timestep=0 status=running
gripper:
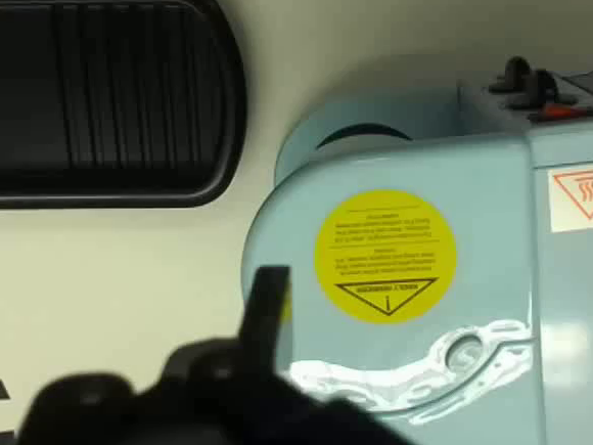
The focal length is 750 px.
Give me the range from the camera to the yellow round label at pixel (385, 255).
342 mm
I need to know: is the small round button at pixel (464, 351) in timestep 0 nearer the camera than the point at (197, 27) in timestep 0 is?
yes
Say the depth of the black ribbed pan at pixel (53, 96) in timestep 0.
551 mm
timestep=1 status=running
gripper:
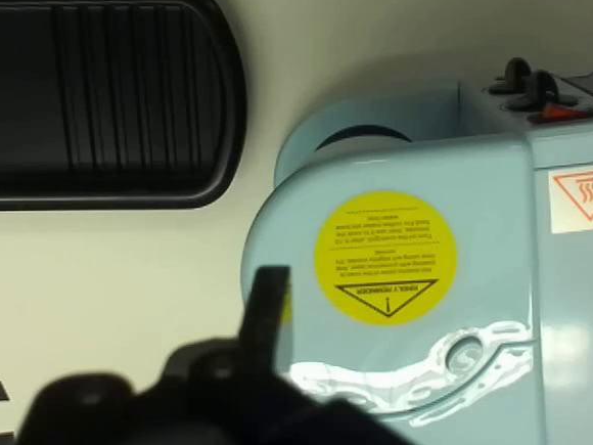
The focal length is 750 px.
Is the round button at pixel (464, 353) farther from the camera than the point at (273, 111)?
no
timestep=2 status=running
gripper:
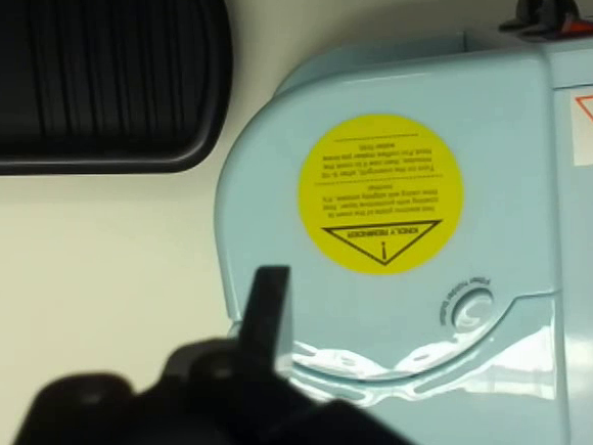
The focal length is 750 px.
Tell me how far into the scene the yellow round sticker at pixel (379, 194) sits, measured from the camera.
293 mm
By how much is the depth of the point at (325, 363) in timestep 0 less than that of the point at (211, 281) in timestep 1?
223 mm
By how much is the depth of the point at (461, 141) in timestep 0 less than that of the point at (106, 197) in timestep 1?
226 mm
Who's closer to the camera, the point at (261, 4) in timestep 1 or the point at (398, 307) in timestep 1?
the point at (398, 307) in timestep 1
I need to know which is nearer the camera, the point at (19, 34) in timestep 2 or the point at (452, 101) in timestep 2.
the point at (452, 101) in timestep 2
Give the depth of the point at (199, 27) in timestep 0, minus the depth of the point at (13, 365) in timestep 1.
-108 mm
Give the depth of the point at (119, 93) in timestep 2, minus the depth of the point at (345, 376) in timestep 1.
145 mm
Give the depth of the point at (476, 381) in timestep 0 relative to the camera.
358 mm
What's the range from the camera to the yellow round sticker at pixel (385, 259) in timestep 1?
342 mm
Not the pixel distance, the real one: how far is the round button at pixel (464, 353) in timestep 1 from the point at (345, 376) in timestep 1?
58 mm
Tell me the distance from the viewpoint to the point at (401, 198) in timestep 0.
333 mm
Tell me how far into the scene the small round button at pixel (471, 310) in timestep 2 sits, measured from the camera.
303 mm
